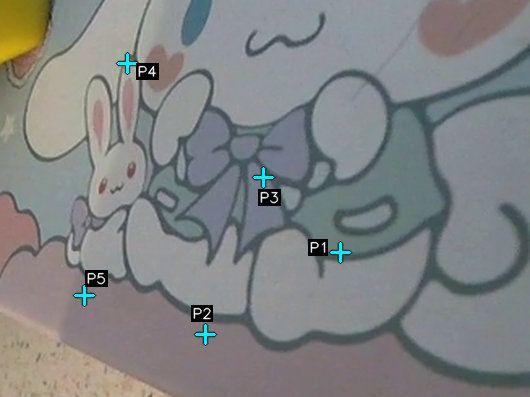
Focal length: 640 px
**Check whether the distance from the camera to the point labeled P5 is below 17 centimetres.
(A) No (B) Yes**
(B)

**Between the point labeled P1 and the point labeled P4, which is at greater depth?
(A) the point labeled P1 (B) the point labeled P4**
(B)

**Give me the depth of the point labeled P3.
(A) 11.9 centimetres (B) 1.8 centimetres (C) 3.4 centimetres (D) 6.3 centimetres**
(D)

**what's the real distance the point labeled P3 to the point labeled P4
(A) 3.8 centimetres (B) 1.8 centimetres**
(A)

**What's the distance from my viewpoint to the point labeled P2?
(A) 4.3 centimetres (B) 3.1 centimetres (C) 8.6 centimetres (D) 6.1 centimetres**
(D)

